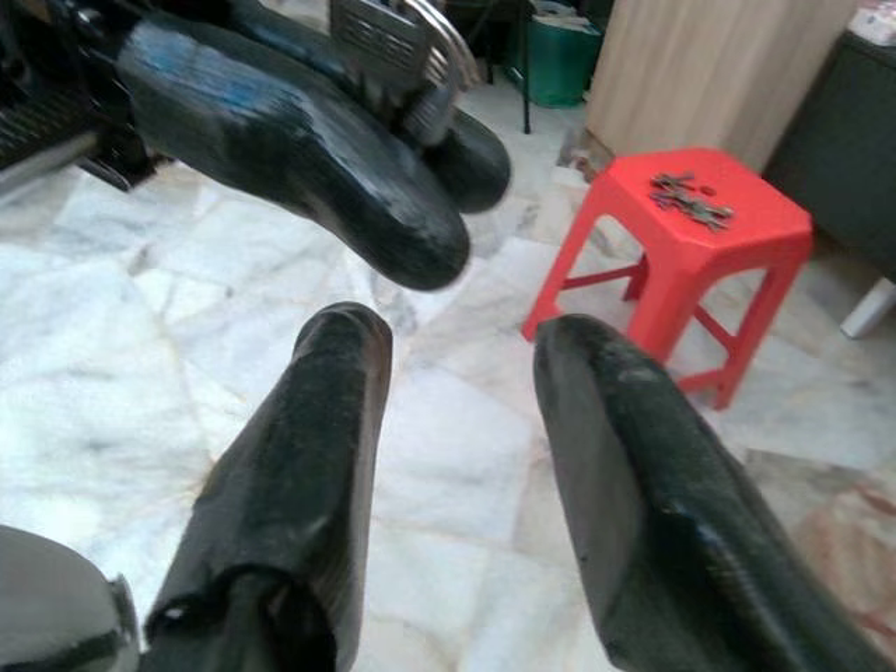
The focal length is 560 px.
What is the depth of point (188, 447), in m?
0.978
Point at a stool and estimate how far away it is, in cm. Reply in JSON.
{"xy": [766, 237], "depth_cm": 84.6}
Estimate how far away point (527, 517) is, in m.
0.942
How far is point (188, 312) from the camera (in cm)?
119.5
